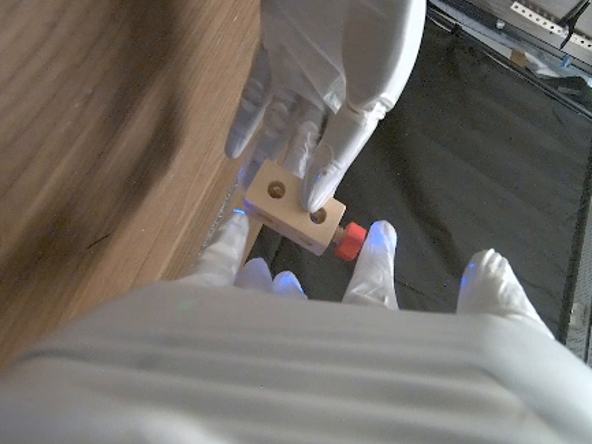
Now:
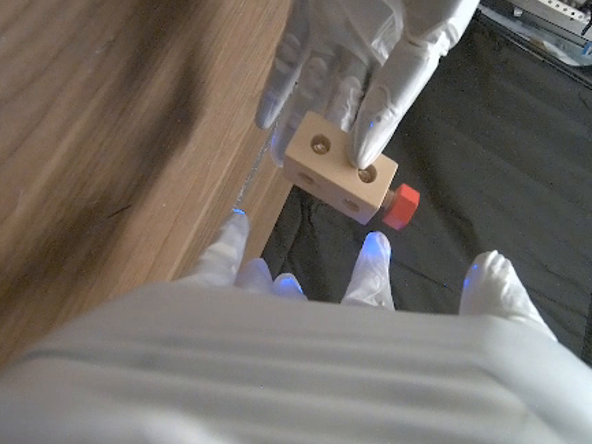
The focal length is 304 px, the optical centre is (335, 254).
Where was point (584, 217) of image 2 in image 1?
[556, 228]
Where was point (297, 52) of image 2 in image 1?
[261, 95]
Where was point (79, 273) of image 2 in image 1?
[59, 301]
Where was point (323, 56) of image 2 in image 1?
[284, 102]
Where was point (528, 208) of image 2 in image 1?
[503, 219]
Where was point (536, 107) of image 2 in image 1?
[512, 121]
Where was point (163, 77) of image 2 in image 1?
[140, 117]
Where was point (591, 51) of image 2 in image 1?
[569, 63]
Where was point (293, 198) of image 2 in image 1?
hidden
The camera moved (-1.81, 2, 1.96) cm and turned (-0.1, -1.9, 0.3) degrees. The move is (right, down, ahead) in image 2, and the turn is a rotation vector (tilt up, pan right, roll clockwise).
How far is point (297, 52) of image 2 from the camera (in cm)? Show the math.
In image 1: (261, 95)
Lens distortion: small, but non-square pixels can throw off triangulation
Depth ~ 21.7 cm
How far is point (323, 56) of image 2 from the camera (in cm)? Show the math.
In image 1: (284, 102)
Lens distortion: small, but non-square pixels can throw off triangulation
Depth ~ 21.0 cm
